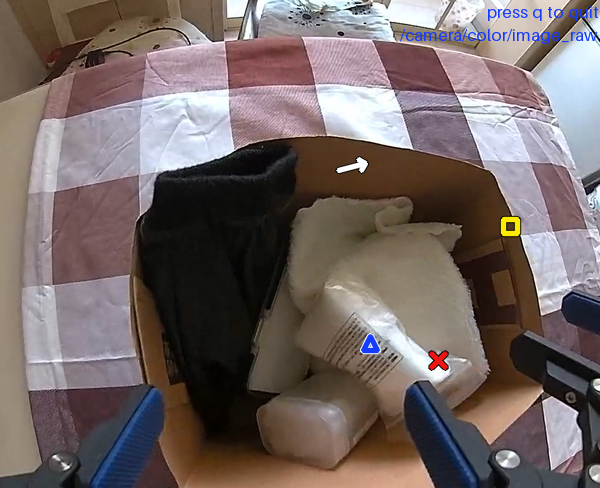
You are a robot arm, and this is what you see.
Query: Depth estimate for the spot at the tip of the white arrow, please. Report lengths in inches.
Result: 8.7
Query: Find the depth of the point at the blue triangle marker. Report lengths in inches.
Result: 7.7
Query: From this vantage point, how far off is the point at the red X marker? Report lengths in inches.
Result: 7.6
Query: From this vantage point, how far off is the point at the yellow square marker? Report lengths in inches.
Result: 8.4
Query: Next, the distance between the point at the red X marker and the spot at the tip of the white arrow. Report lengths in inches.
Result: 5.0
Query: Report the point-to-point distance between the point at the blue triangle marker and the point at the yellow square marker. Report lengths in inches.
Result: 4.9
